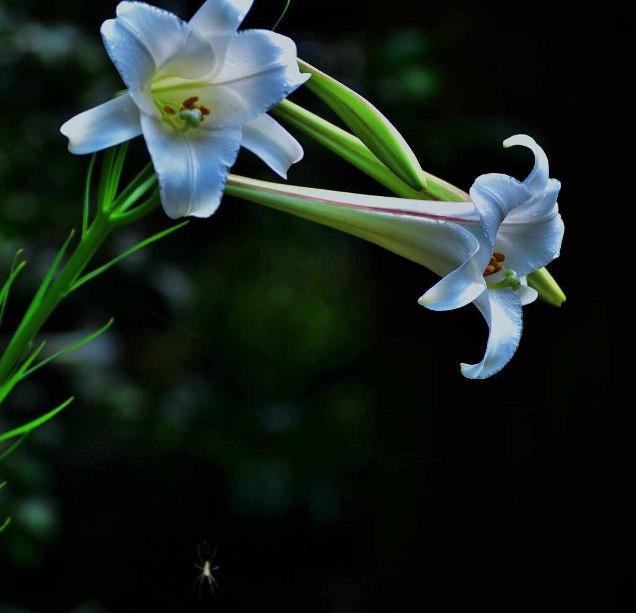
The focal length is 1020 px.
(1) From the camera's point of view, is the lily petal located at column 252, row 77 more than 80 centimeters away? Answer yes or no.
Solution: No
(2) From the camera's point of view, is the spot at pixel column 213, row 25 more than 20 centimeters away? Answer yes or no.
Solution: Yes
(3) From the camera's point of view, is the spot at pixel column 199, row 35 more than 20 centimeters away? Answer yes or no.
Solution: Yes
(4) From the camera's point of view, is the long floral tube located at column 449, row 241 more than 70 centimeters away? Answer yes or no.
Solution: No
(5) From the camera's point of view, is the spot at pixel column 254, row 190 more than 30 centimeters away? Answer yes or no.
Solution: Yes
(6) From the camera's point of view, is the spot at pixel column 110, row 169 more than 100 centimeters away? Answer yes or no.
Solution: No
